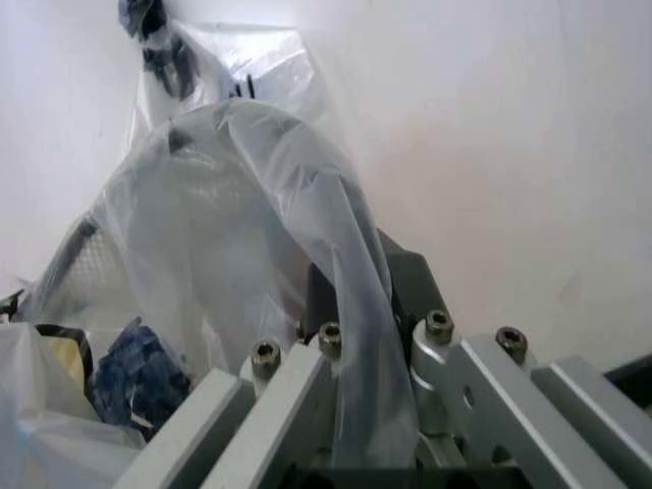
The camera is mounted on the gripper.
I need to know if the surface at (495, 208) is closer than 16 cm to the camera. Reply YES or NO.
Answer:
NO
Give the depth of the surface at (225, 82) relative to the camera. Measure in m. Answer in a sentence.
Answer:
Seen from the camera, the surface at (225, 82) lies at a depth of 0.369 m.
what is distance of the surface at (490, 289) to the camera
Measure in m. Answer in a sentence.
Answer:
The camera is separated from the surface at (490, 289) by 0.415 m.
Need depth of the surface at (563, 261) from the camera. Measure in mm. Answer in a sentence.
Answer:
The surface at (563, 261) lies at roughly 395 mm from the camera.
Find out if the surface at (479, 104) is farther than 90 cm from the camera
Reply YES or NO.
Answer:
NO
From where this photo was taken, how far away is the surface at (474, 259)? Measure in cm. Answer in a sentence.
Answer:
The z-distance from the camera to the surface at (474, 259) is 40.8 cm.
